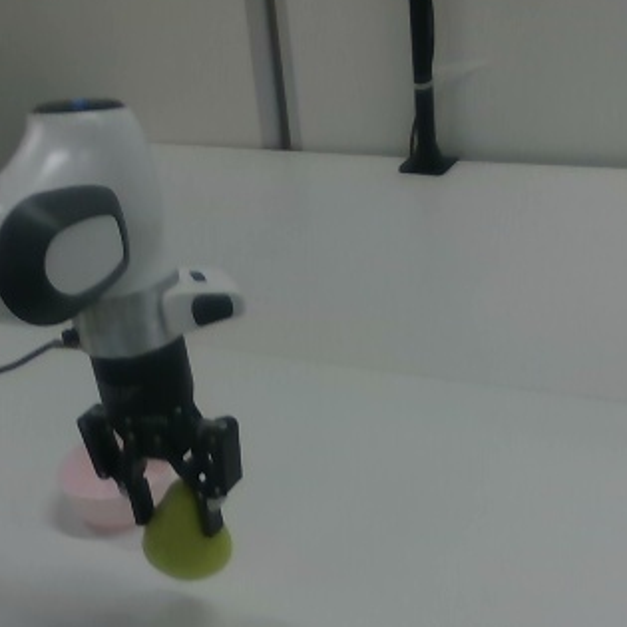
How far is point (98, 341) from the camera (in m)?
0.891
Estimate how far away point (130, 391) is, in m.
0.913
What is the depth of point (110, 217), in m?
0.817
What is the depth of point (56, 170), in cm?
80.6
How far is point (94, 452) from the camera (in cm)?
100.1
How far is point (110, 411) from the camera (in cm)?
93.3
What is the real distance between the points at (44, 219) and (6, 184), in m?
0.044
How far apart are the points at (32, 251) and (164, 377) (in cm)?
17.5
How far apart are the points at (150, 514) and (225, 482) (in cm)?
10.9
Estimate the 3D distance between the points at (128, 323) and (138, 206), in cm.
8.6
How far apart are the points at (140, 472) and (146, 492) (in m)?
0.019
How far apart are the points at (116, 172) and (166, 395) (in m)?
0.177
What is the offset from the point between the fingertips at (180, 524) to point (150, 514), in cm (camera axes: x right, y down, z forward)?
-2.6, -0.7, 1.6
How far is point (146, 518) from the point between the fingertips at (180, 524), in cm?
3.2
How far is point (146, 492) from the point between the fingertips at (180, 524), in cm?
4.0
